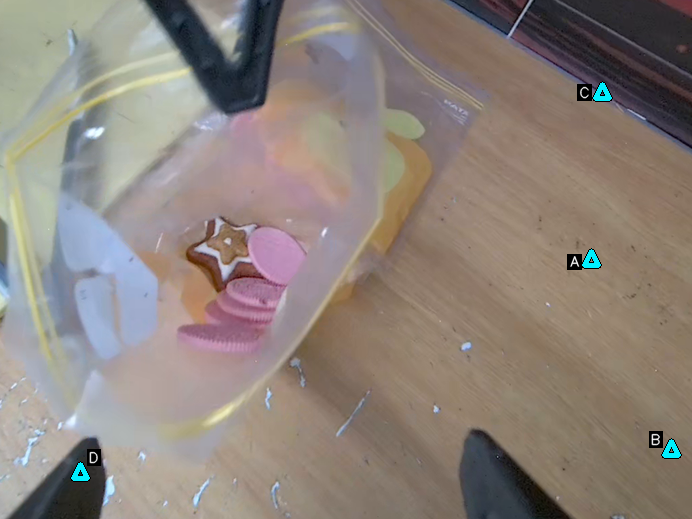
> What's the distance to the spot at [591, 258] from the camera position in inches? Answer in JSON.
{"result_in": 14.9}
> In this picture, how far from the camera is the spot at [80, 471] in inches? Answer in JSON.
{"result_in": 3.3}
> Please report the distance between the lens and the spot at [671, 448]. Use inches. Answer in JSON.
{"result_in": 12.8}
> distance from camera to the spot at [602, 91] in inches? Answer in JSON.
{"result_in": 19.9}
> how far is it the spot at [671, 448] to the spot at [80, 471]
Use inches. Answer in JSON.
{"result_in": 13.6}
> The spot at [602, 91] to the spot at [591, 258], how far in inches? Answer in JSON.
{"result_in": 8.7}
